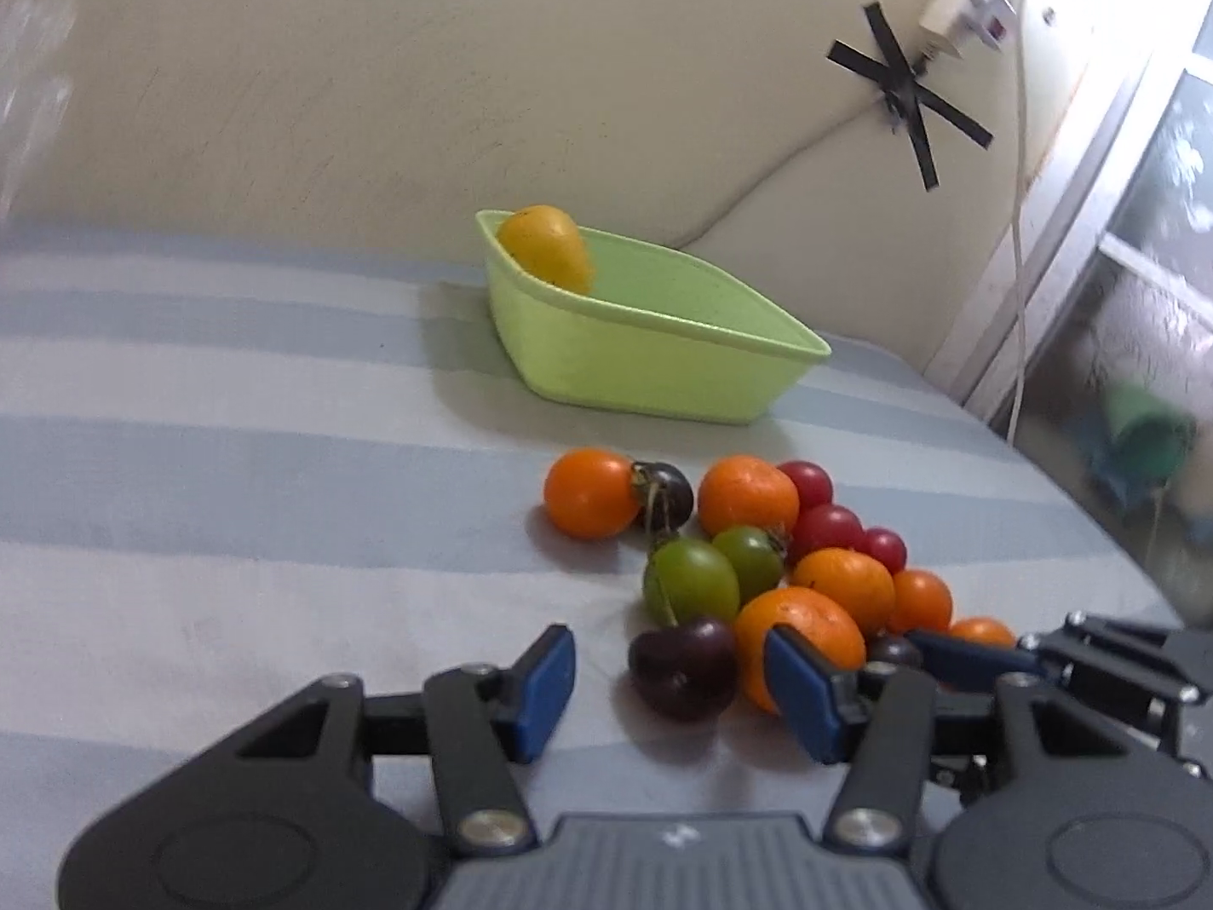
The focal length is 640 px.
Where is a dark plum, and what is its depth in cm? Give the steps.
Pixel: (685, 666)
Edge pixels: (632, 687), (736, 661)
Apparent span = √((736 - 632)² + (687 - 661)²) = 107 px
Physical span ≈ 2.8 cm
Distance from the camera = focal length × physical span / apparent span = 640 × 2.8 / 107 = 16.7 cm
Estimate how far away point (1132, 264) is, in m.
0.547
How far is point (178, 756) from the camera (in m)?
0.098
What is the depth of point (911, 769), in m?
0.068
